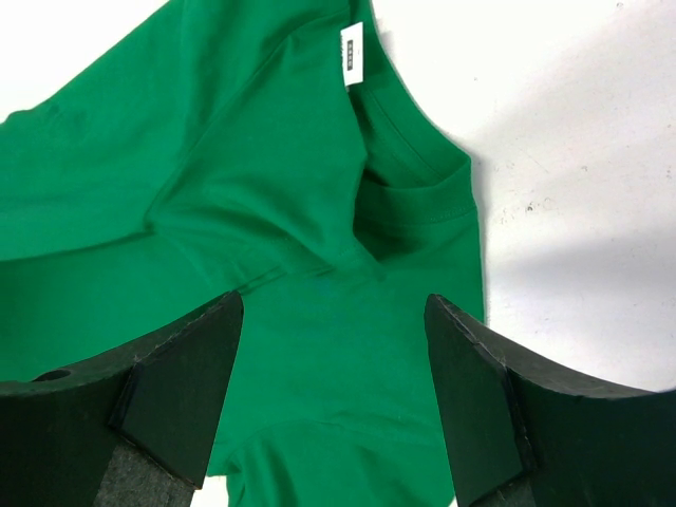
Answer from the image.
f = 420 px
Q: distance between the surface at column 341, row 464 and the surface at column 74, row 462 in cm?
23.7
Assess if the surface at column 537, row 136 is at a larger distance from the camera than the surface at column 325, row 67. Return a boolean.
False
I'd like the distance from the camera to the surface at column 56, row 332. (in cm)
38.4
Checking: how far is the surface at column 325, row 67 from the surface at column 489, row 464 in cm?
21.6
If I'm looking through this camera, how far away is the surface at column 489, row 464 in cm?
8.0
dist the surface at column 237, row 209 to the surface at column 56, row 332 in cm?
24.9
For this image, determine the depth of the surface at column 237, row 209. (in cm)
27.5
